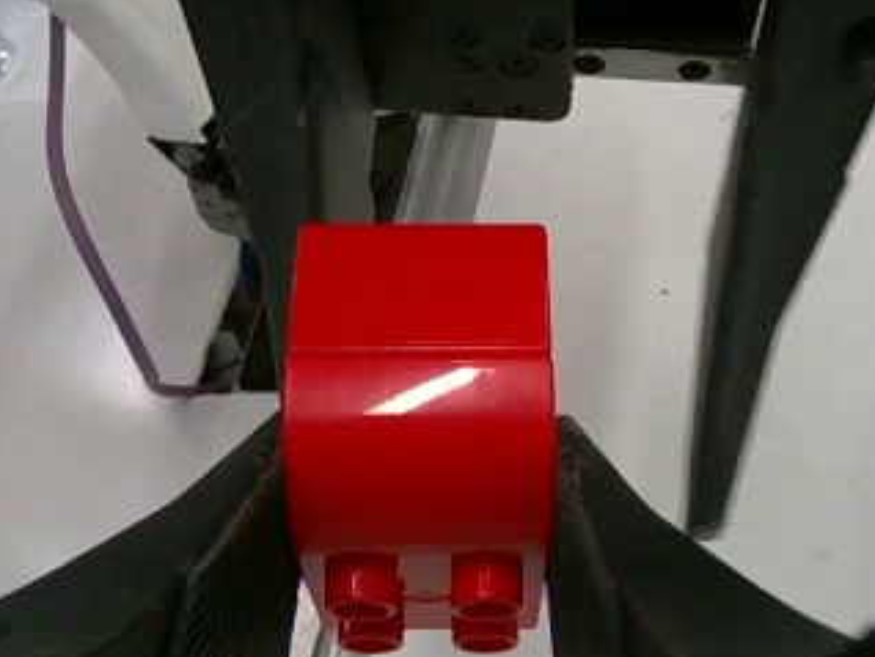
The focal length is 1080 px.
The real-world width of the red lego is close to 3.1 centimeters.
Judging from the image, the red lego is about 5.5 centimeters long.
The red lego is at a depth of 12.5 centimeters.
